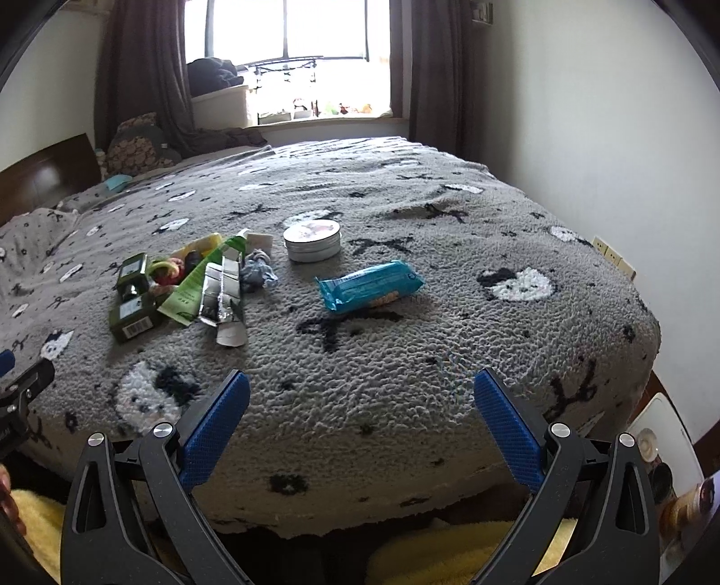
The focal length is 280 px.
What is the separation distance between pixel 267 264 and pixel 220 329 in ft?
0.327

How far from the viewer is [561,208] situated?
103.6 centimetres

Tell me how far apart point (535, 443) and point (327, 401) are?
143 mm

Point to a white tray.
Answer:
(662,446)

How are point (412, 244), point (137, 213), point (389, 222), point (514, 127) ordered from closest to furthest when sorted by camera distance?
point (412, 244) < point (389, 222) < point (137, 213) < point (514, 127)

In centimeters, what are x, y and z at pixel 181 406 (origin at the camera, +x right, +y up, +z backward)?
(-13.6, -8.5, -17.0)

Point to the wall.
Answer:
(608, 135)

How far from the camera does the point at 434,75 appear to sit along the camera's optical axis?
4.058 ft

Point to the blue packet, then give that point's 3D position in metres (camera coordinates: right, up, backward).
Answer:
[369,286], at (0.009, 0.008, -0.240)

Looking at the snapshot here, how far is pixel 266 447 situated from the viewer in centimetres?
16.3

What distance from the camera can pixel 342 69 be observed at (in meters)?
1.784

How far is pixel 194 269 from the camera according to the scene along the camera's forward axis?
29.0 centimetres

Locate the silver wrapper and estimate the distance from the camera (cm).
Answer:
[223,293], 24.1 cm

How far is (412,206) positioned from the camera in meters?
0.431

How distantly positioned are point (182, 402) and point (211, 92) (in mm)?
1895

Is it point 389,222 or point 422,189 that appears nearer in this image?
point 389,222

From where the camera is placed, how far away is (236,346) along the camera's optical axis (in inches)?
8.42

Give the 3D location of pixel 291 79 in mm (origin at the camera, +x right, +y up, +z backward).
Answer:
(-490, 1568, -1518)

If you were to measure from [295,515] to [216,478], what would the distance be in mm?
77

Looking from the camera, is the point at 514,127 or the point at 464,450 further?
the point at 514,127

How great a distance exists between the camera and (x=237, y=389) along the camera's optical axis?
98 millimetres
